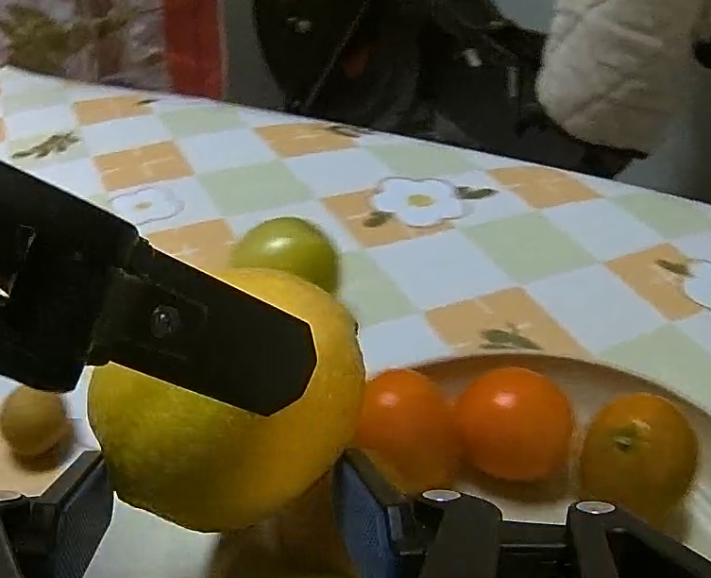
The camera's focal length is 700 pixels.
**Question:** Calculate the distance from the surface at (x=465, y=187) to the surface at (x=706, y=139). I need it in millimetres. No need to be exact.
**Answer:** 854 mm

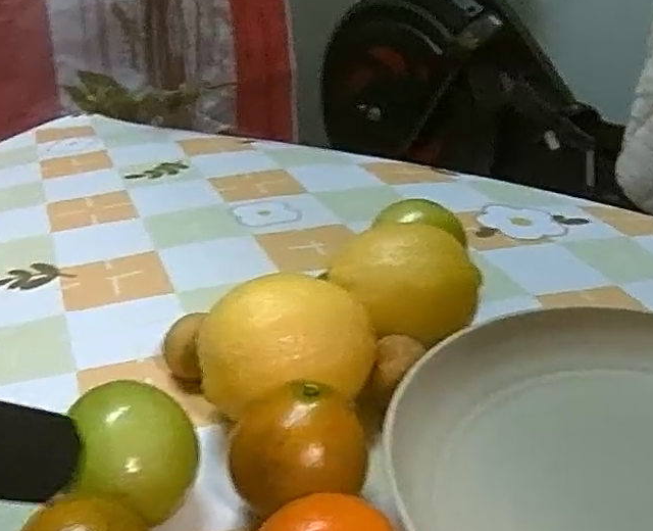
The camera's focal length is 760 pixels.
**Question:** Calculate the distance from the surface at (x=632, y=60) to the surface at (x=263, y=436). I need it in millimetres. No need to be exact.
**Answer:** 1325 mm

